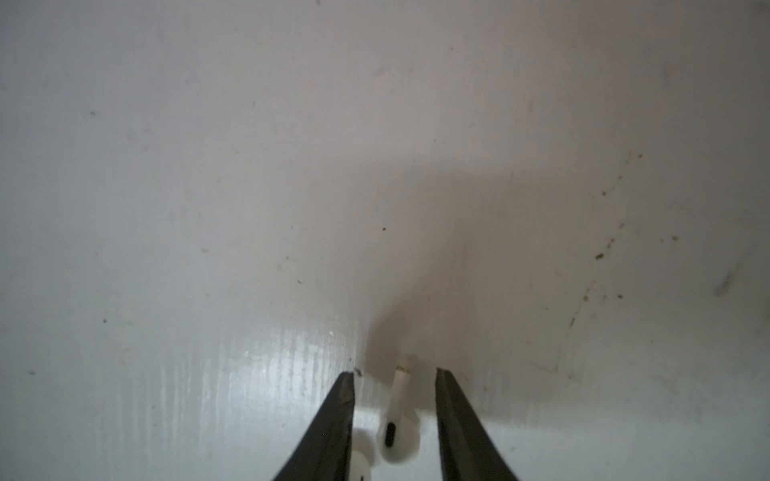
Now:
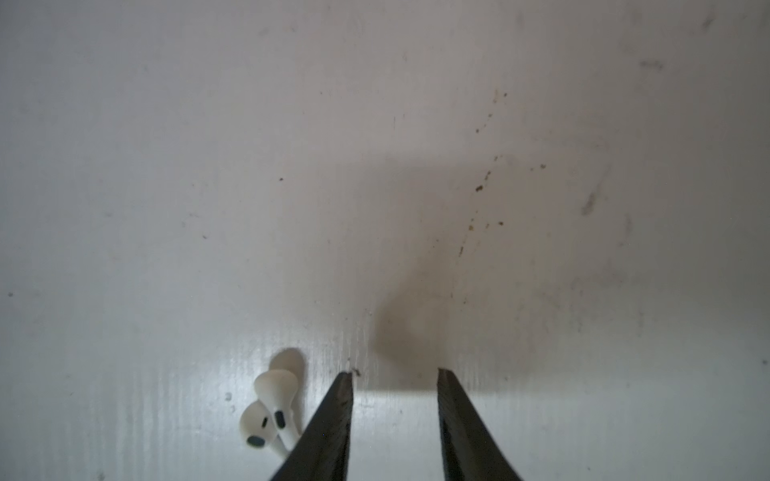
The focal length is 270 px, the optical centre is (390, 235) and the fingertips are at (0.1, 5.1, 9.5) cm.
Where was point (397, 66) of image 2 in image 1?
[520, 117]
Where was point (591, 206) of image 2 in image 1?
[726, 287]
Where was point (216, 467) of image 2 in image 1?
out of view
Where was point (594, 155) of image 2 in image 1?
[735, 231]
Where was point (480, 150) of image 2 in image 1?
[606, 215]
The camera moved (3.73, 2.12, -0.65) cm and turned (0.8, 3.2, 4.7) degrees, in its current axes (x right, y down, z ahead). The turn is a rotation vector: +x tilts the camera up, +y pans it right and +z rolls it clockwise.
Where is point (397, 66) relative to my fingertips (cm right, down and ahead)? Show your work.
Same point in image 1: (520, 117)
Lens distortion: small
Corrected for the turn = (520, 117) rotated by (-0.8, -3.2, -4.7) degrees = (492, 115)
Parallax in x = 492 - 397 = 95 px
Pixels from centre = 492 - 390 = 102 px
Depth = (focal length * move right - pixels from centre * move ahead) / parallax = (270 * 3.73 - 102 * (-0.65)) / 95 = (1007.1 - (-66.3)) / 95 = 1073.4 / 95 = 11.3 cm
Right of the camera: about 0.3 cm
Down from the camera: about -6.6 cm
Offset = (right, down, depth) - fingertips = (0.3, -6.6, 11.3) - (0.1, 5.1, 9.5) = (0.2, -11.7, 1.8) cm
Is that point where the fingertips would close? no
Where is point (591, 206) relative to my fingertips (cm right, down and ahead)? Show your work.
Same point in image 1: (726, 287)
Lens distortion: small
Corrected for the turn = (726, 287) rotated by (-0.8, -3.2, -4.7) degrees = (694, 262)
Parallax in x = 694 - 591 = 103 px
Pixels from centre = 694 - 390 = 304 px
Depth = (focal length * move right - pixels from centre * move ahead) / parallax = (270 * 3.73 - 304 * (-0.65)) / 103 = (1007.1 - (-197.6)) / 103 = 1204.7 / 103 = 11.7 cm
Right of the camera = (x - centre x) * depth / focal length = (591 - 390) * 11.7 / 270 = 8.7 cm
Down from the camera = (y - centre y) * depth / focal length = (206 - 235) * 11.7 / 270 = -1.3 cm
Offset = (right, down, depth) - fingertips = (8.7, -1.3, 11.7) - (0.1, 5.1, 9.5) = (8.6, -6.4, 2.2) cm
Is that point where the fingertips would close? no
